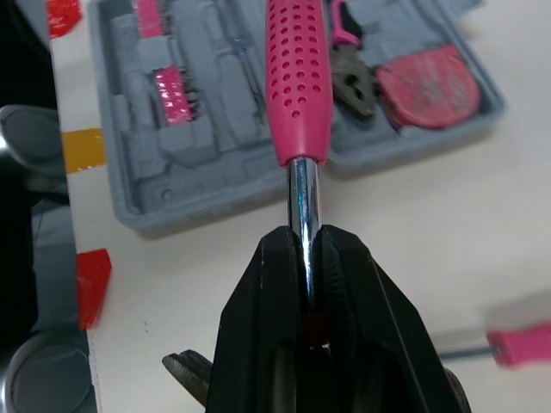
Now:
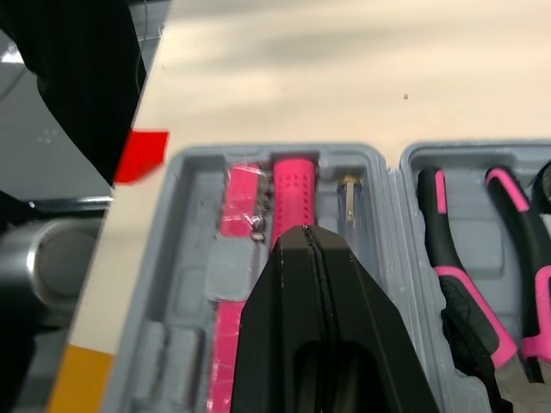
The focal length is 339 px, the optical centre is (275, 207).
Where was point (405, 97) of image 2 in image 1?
out of view
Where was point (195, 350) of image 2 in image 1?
[152, 111]
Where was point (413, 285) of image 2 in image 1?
hidden
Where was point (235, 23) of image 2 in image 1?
out of view
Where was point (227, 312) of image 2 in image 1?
[165, 82]
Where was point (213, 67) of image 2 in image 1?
out of view
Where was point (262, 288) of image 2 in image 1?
on the gripper
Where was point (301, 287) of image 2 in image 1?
on the gripper
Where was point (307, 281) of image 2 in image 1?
on the gripper
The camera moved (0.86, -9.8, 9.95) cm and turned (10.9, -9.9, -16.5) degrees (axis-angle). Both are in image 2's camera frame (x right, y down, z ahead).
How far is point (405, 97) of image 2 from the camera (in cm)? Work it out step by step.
Same point in image 1: out of view, so can't triangulate
Depth ≈ 23.7 cm
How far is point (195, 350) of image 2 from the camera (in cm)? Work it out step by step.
Same point in image 1: (152, 111)
Lens distortion: small
Without the rotation = (152, 111) rotated by (-10.9, 9.9, 16.5) degrees = (238, 159)
Shift in y = 159 - 350 = -191 px
Pixels from centre = 159 - 207 = -48 px
Depth = (focal length × move down - pixels from centre × move ahead) / shift = (339 × (-9.8) - (-48) × 9.95) / (-191) = (-3322.2 - (-477.6)) / (-191) = -2844.6 / (-191) = 14.9 cm
